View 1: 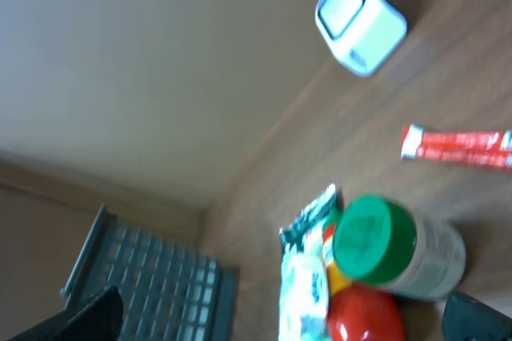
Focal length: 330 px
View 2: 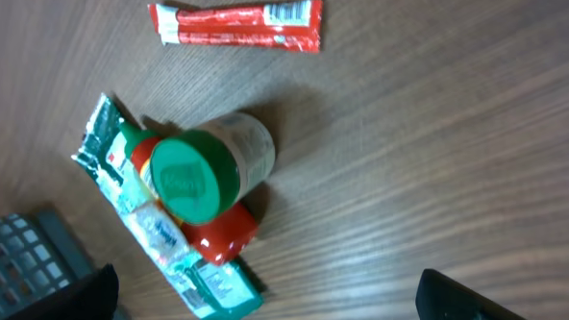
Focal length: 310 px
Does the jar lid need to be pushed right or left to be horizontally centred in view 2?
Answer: right
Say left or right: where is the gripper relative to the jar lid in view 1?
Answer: left
